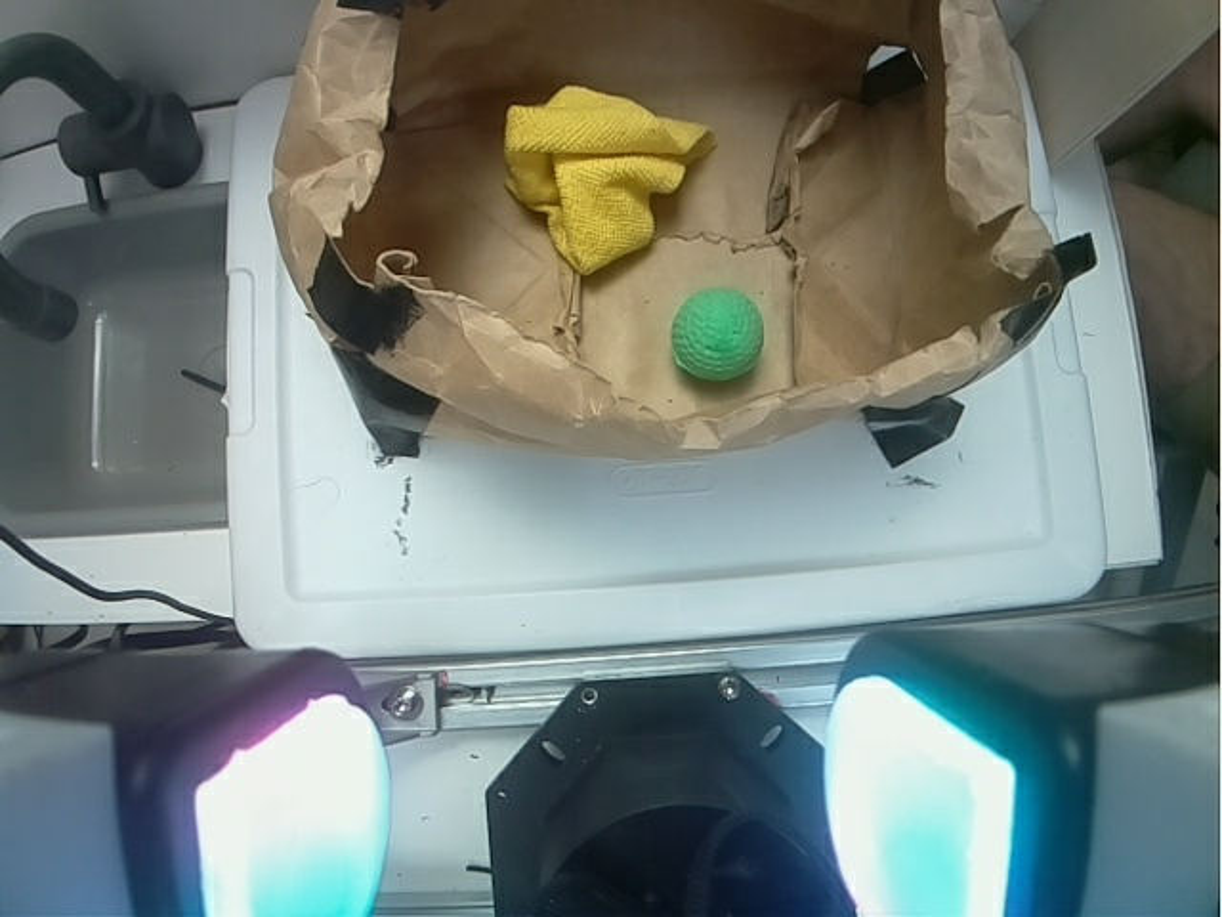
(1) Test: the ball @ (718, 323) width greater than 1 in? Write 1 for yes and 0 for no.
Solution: 1
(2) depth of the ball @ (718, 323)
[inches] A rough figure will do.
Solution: 10 in
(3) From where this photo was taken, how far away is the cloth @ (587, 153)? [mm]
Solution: 259 mm
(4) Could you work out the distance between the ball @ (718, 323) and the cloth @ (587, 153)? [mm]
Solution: 90 mm
